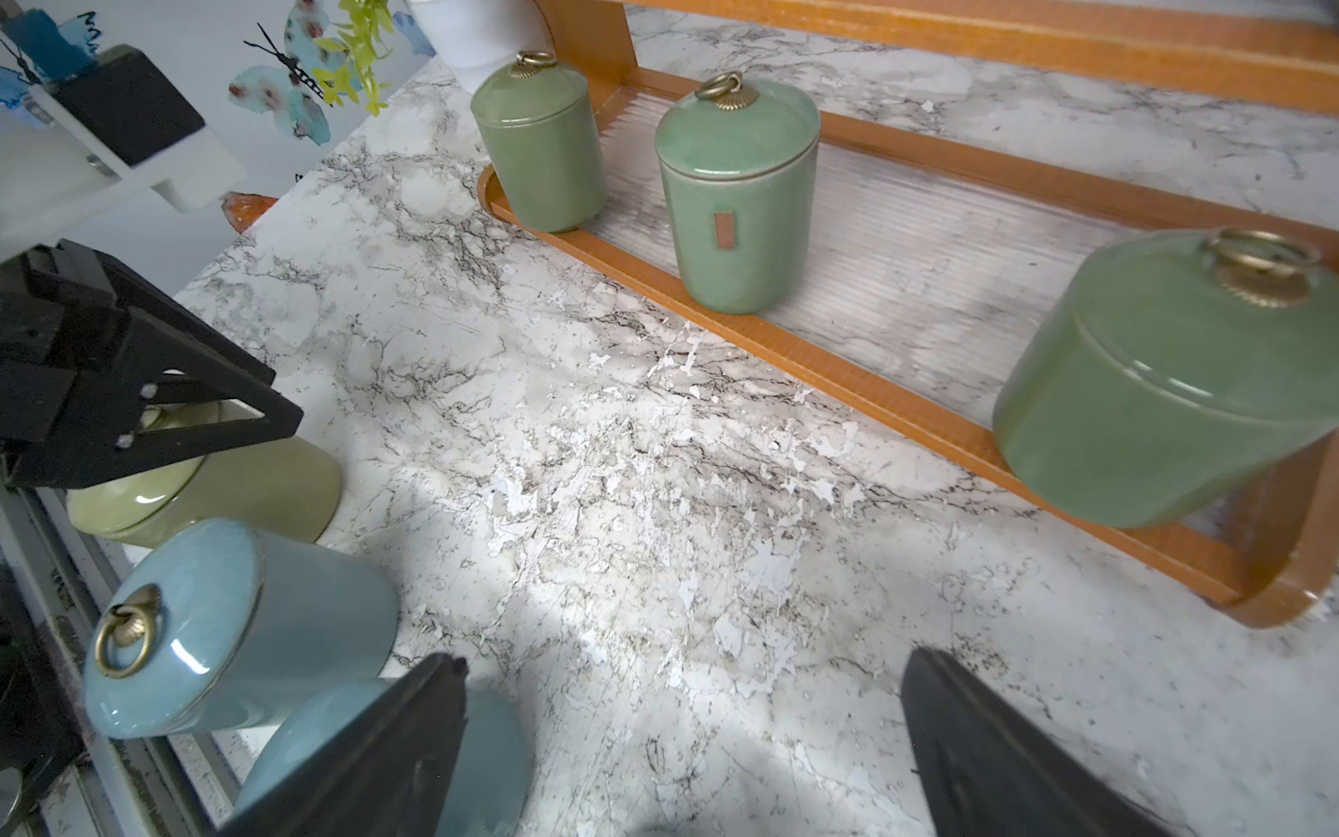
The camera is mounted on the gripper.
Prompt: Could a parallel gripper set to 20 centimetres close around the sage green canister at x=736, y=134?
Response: yes

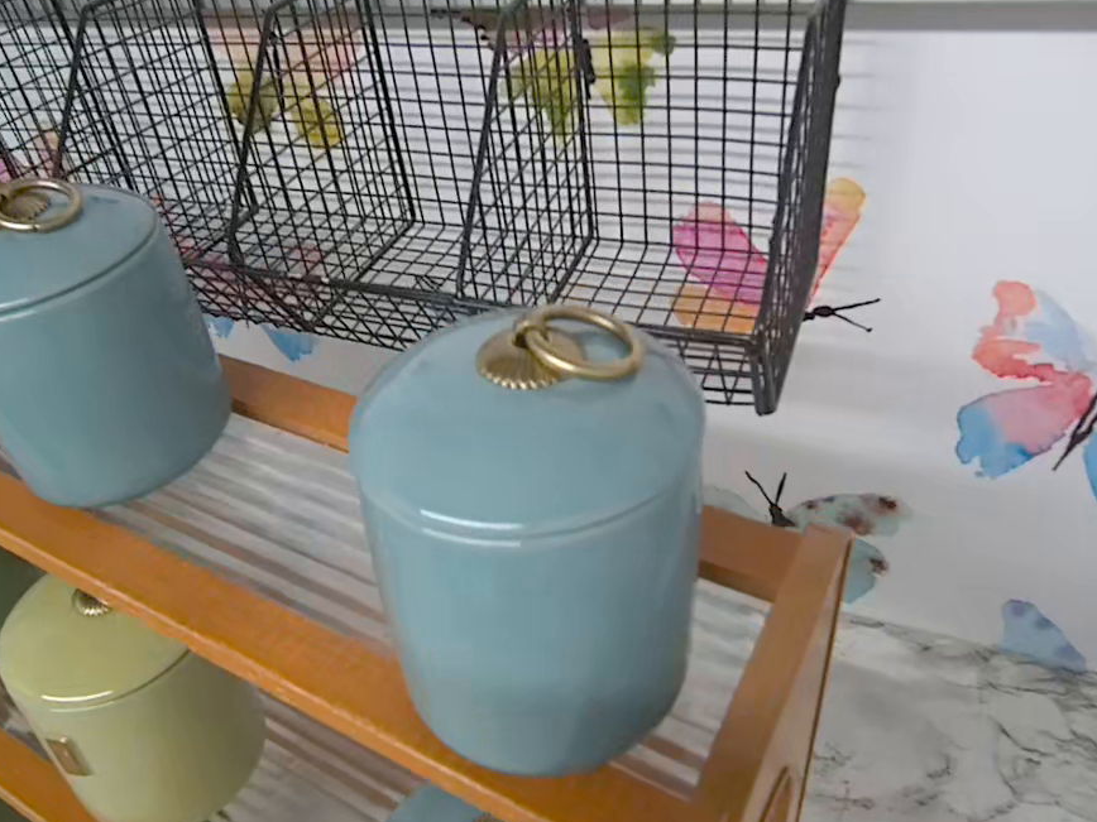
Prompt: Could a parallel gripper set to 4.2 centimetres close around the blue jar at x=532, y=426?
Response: no

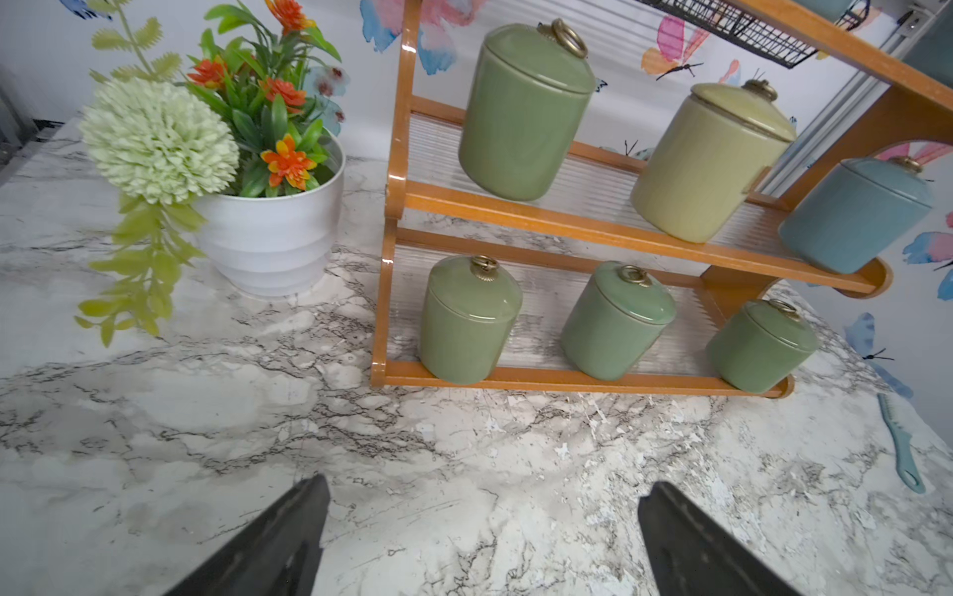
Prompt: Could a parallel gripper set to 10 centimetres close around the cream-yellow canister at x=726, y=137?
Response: yes

